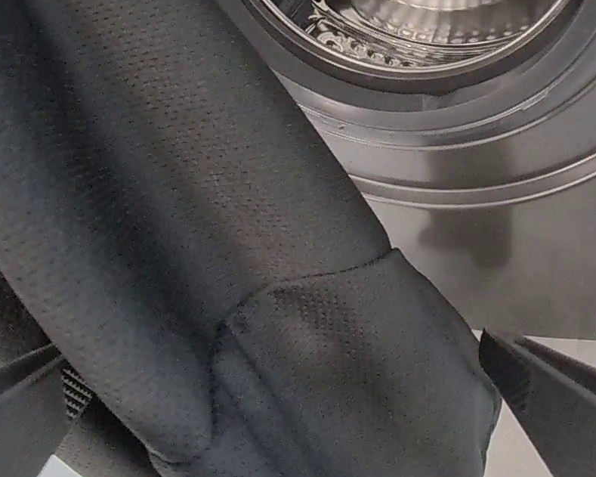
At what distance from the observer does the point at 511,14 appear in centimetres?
40.9

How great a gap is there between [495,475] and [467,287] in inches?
8.18

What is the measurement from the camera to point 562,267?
1.057ft

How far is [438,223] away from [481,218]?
0.135ft

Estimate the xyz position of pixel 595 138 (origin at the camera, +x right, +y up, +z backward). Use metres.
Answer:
(0.198, 0.055, -0.219)

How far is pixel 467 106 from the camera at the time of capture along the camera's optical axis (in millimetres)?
246

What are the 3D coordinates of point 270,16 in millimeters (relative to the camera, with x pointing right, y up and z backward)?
(-26, 211, -336)

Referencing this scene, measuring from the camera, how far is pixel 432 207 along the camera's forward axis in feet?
1.084

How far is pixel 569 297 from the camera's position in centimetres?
35.0

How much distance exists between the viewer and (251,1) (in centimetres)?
32.2

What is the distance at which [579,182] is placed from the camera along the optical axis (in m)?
0.243

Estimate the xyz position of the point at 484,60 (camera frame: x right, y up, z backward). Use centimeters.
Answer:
(15.0, 13.4, -27.1)

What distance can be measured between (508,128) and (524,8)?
0.971 feet

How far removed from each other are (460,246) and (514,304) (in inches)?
4.18

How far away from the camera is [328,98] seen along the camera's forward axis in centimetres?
31.2

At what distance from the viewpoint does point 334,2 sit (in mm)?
519
